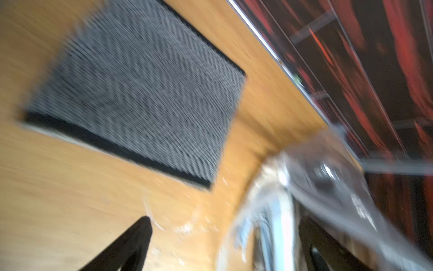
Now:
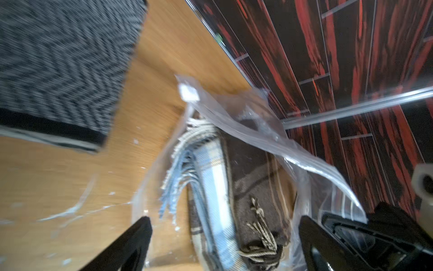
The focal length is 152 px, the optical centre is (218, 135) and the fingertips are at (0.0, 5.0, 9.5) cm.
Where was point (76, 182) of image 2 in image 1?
[192, 209]
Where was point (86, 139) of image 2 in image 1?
[203, 184]
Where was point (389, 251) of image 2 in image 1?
out of view
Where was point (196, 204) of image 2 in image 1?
[262, 244]
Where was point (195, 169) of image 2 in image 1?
[267, 215]
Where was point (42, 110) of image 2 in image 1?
[188, 168]
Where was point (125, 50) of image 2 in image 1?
[230, 118]
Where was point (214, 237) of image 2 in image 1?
out of view
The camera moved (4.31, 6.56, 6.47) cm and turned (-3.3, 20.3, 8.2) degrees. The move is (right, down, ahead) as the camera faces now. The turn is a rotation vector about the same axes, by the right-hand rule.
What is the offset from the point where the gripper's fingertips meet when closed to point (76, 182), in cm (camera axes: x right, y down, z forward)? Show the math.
Match in image 1: (192, 209)
Lens distortion: small
Without the rotation = (192, 209) rotated by (3.3, -20.3, -8.2) degrees = (144, 214)
Disparity in x = 144 − 76 = 68 px
Pixels from centre = 144 − 218 = -74 px
Depth = (focal length × move right − pixels from centre × move ahead) / disparity = (152 × 4.31 − (-74) × 6.47) / 68 = (655.12 − (-478.78)) / 68 = 1133.9 / 68 = 16.7 cm
Right of the camera ≈ -15.8 cm
Down from the camera ≈ 4.9 cm
Offset = (right, down, depth) − fingertips = (-15.8, 4.9, 16.7) − (0.0, 5.0, 9.5) = (-15.8, -0.1, 7.2) cm
Would closing now pinch that exact spot? no
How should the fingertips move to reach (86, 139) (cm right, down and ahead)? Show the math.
Match in image 1: (203, 184)
Lens distortion: small
Without the rotation = (203, 184) rotated by (3.3, -20.3, -8.2) degrees = (153, 184)
Disparity in x = 153 − 86 = 67 px
Pixels from centre = 153 − 218 = -65 px
Depth = (focal length × move right − pixels from centre × move ahead) / disparity = (152 × 4.31 − (-65) × 6.47) / 67 = (655.12 − (-420.55)) / 67 = 1075.67 / 67 = 16.1 cm
Right of the camera = (x − centre x) × depth / focal length = (86 − 218) × 16.1 / 152 = -14.0 cm
Down from the camera = (y − centre y) × depth / focal length = (139 − 135) × 16.1 / 152 = 0.4 cm
Offset = (right, down, depth) − fingertips = (-14.0, 0.4, 16.1) − (0.0, 5.0, 9.5) = (-14.0, -4.6, 6.6) cm
Would closing now pinch that exact spot? no
